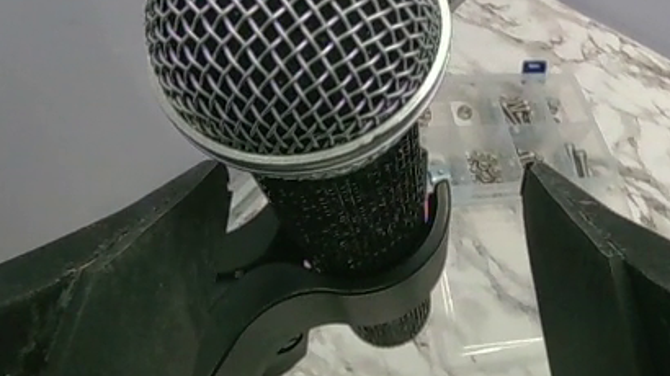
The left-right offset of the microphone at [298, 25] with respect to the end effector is 9 millimetres to the left.
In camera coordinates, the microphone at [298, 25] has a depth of 92 millimetres.
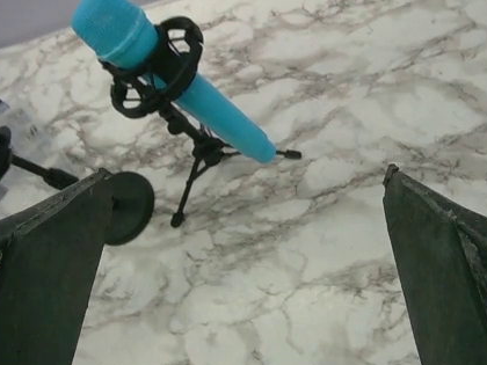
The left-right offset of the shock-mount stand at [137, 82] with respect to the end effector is 93 millimetres to the left.
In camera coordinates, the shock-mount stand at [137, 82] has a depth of 357 millimetres.
